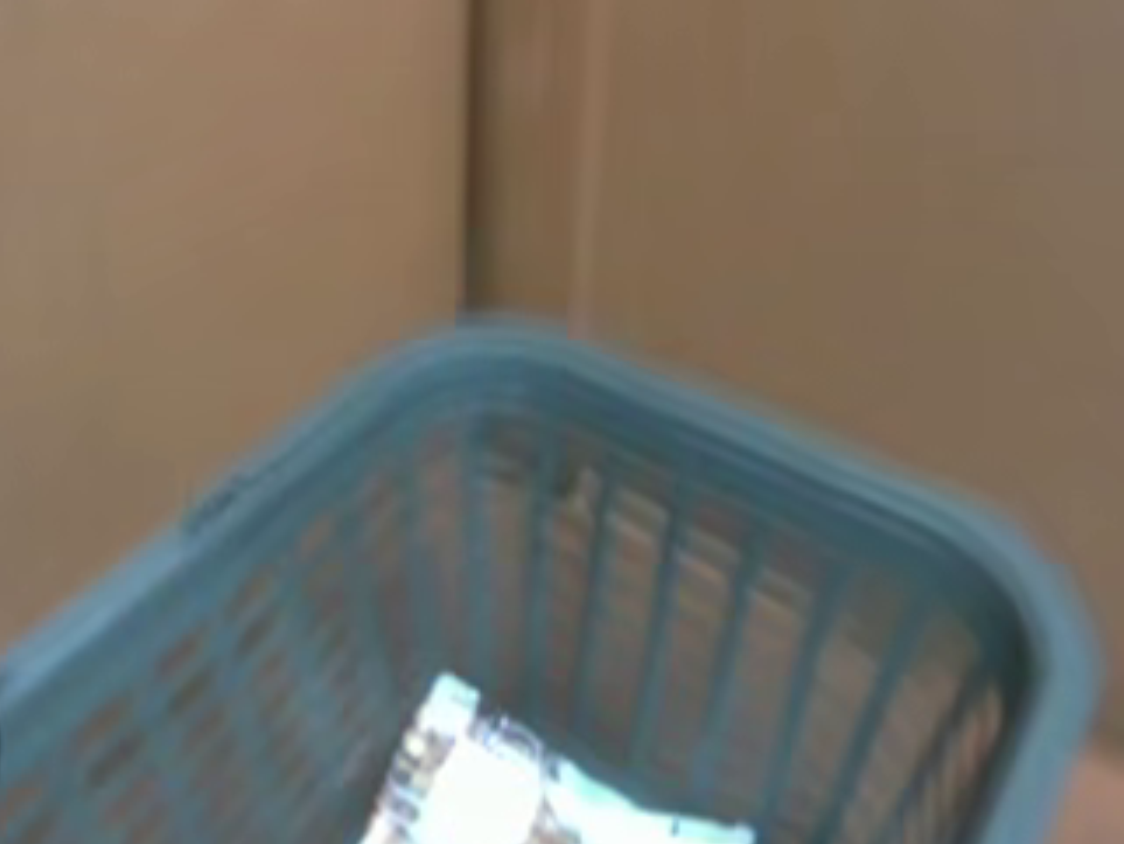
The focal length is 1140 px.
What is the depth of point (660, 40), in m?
0.645
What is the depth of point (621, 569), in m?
0.521
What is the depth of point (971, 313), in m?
0.611
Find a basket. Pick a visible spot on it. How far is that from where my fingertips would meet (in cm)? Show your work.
Where the fingertips would meet: pixel (561, 704), depth: about 9.5 cm
Basket: pixel (765, 628), depth: about 48.8 cm
Forward = object depth - fingertip depth = 48.8 - 9.5 = 39.3 cm
Right of the fingertips: about 8.3 cm
Down from the fingertips: about 10.6 cm
Distance = sqrt(forward^2 + right^2 + down^2) = sqrt(39.3^2 + 8.3^2 + 10.6^2) = 41.5 cm
